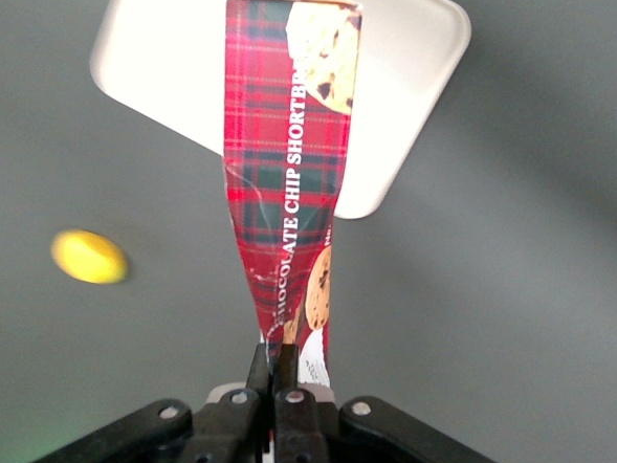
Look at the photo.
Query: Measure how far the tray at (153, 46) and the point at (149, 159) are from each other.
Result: 13.0 centimetres.
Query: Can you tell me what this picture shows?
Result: A black gripper holds a plaid chocolate chip shortbread packet above a grey surface, with a white tray-like object behind it and a yellow oval object to the left.
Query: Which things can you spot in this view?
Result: I can see a red plaid shortbread packet, a white tray-like object, a yellow oval object and a black gripper.
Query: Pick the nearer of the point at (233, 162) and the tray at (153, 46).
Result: The point at (233, 162).
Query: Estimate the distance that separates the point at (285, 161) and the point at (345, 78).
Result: 2.9 centimetres.
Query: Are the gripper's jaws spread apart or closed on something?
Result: Closed on something
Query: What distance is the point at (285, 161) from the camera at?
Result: 11.8 centimetres.
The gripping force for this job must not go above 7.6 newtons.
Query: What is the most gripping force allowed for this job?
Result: The most gripping force allowed is 7.6 newtons.
